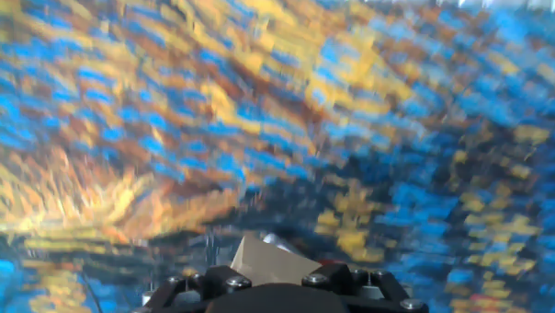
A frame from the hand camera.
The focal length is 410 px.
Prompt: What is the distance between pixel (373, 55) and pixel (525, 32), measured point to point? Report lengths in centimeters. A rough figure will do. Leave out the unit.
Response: 12

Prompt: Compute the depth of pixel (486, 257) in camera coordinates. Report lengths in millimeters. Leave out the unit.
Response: 349

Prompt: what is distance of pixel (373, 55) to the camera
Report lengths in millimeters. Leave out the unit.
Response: 333

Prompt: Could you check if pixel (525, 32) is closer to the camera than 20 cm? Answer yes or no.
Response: No

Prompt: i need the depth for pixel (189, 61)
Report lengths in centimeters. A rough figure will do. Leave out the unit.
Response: 33

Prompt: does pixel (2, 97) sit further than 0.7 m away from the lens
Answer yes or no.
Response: No

